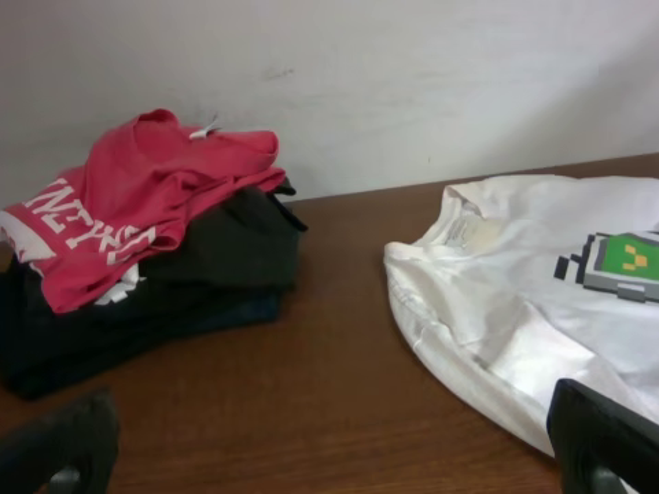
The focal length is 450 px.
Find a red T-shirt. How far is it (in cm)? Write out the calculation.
Location: (110, 214)
Edge pixels: (26, 261), (234, 133)
Apparent span = sqrt((234 - 26)**2 + (261 - 133)**2) = 244 px
Actual span ~ 20.9 cm
Distance = focal length * actual span / apparent span = 450 * 20.9 / 244 = 38.5 cm
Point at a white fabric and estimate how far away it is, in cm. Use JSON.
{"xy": [507, 328], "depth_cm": 33.3}
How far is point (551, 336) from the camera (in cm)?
31.2
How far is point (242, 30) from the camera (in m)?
0.529
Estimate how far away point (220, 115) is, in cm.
57.4
